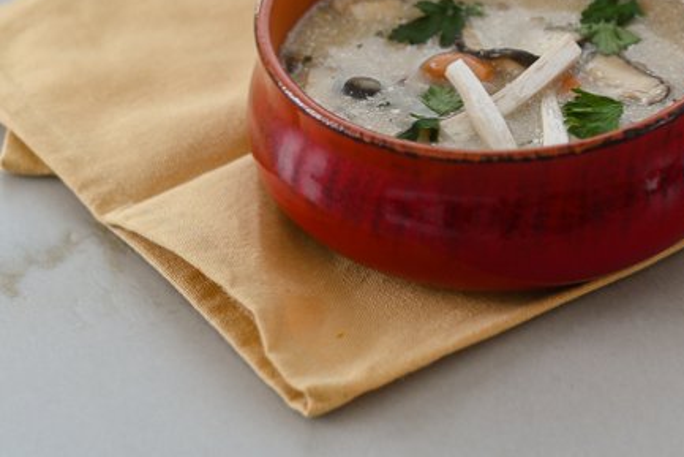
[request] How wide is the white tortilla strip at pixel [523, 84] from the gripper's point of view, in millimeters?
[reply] 7 millimeters.
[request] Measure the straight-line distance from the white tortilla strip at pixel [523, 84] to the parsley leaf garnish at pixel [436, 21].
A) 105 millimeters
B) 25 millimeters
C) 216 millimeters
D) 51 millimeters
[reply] D
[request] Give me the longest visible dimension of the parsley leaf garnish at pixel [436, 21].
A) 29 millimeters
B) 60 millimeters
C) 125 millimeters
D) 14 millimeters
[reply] A
